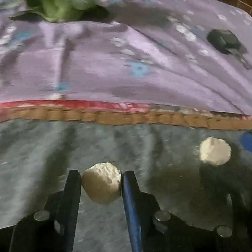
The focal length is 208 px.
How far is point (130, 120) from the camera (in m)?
0.186
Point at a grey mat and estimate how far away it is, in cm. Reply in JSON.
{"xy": [22, 171], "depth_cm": 15.8}
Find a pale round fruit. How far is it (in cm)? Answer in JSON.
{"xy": [102, 187], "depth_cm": 12.0}
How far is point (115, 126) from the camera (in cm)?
18.4
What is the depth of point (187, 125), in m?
0.184
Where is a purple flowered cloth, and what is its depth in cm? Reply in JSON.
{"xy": [69, 67], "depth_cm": 23.7}
